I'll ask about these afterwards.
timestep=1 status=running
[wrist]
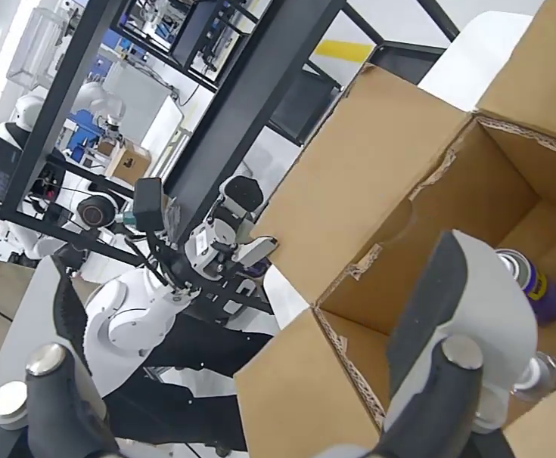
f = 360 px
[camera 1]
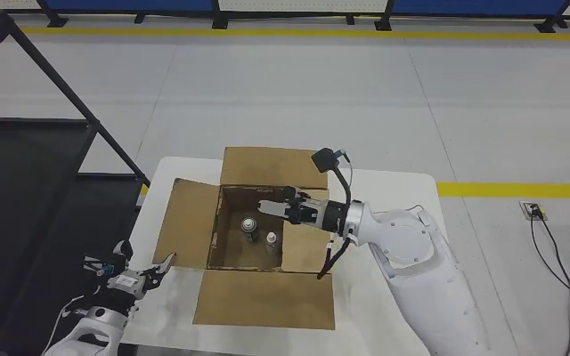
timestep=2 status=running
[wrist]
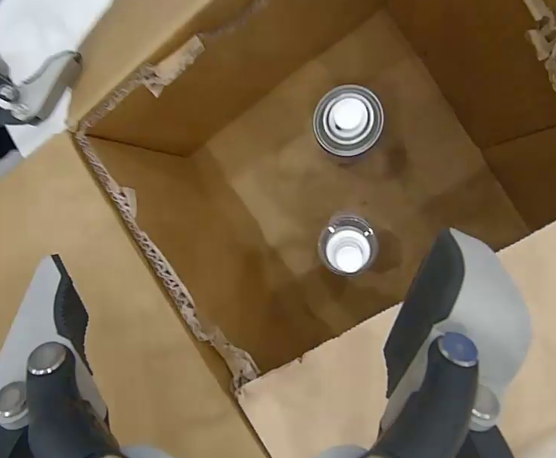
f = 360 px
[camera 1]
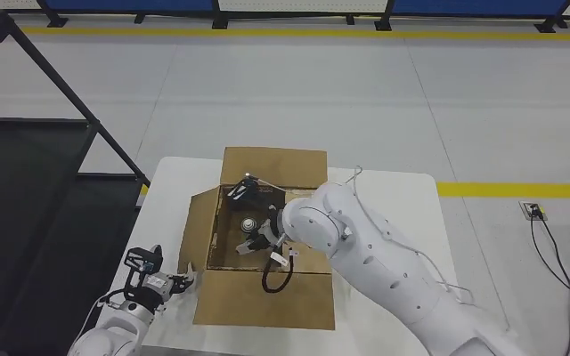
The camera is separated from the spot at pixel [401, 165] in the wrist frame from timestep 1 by 34.6 cm.
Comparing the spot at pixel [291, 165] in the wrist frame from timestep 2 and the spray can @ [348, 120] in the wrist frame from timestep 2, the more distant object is the spot at pixel [291, 165] in the wrist frame from timestep 2.
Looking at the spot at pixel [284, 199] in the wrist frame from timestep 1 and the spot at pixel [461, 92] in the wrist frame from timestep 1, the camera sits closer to the spot at pixel [284, 199] in the wrist frame from timestep 1.
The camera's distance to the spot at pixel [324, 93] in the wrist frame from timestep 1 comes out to 168.1 cm.
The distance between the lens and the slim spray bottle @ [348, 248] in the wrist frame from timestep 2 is 21.6 cm.
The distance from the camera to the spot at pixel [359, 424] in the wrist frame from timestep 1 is 28.3 cm.
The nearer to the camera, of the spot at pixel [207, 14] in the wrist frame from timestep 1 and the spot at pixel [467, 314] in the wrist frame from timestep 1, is the spot at pixel [467, 314] in the wrist frame from timestep 1.
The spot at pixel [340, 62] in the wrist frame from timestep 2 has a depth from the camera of 31.9 cm.
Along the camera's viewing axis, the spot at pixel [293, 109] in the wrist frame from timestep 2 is 33.1 cm out.
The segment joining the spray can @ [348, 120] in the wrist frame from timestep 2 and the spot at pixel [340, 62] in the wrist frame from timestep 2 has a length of 12.5 cm.
